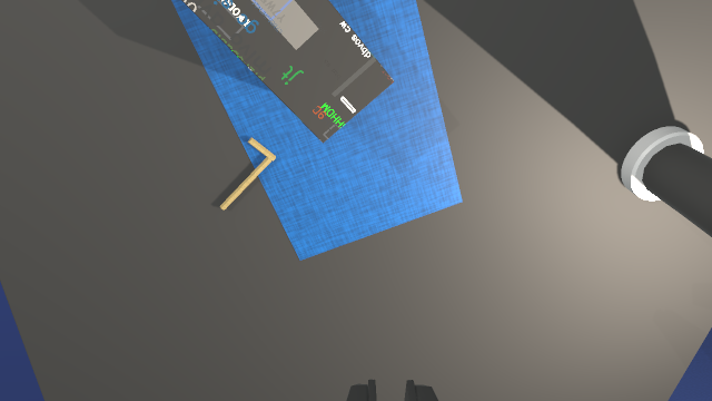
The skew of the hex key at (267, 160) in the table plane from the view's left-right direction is 44 deg.
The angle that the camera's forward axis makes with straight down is 32 deg.
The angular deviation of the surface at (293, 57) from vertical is 90 deg.
